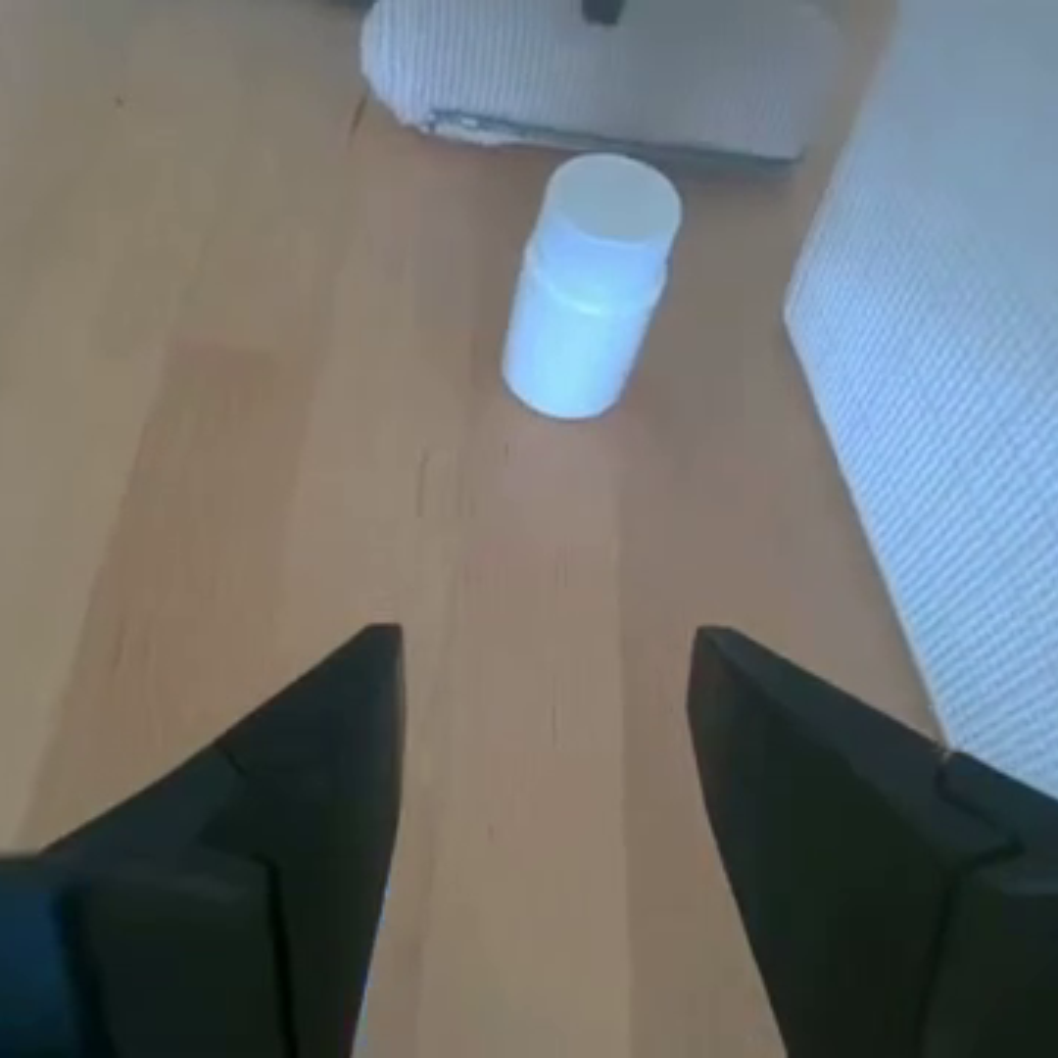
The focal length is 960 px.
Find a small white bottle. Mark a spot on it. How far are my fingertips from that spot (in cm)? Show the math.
Where the fingertips would meet: pixel (553, 695), depth ~ 10.9 cm
Small white bottle: pixel (595, 274), depth ~ 24.7 cm
Forward = object depth - fingertip depth = 24.7 - 10.9 = 13.8 cm
Right of the fingertips ~ 2.4 cm
Down from the fingertips ~ -8.5 cm
Distance = sqrt(forward**2 + right**2 + down**2) = sqrt(13.8**2 + 2.4**2 + (-8.5)**2) = 16.4 cm
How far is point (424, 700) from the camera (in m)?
0.242
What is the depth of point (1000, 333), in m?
0.218
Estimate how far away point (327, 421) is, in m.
0.285
